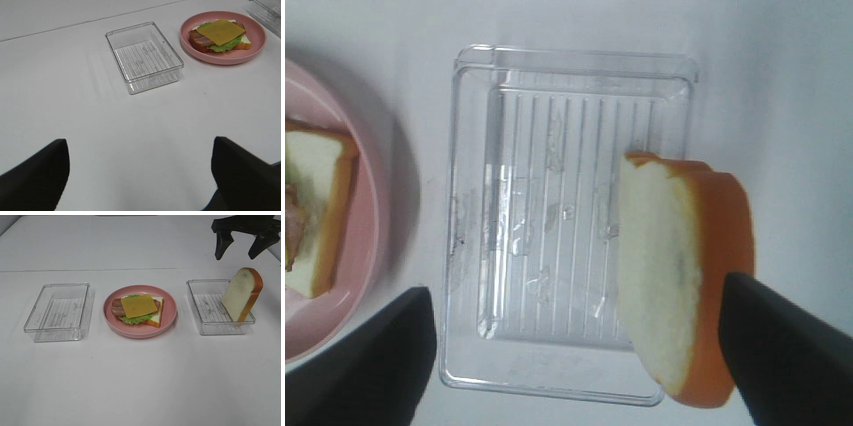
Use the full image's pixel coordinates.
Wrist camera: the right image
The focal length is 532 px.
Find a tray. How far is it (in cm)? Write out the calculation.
Position in the image: (579, 62)
Endpoints: (543, 397), (578, 52)
Apparent span = √((578 − 543)² + (397 − 52)²) = 347 px
Real span ≈ 20.9 cm
Distance from the camera = focal length × real span / apparent span = 532 × 20.9 / 347 = 32.0 cm
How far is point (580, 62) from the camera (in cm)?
30.8
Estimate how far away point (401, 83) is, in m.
0.32
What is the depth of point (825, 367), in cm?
8.4
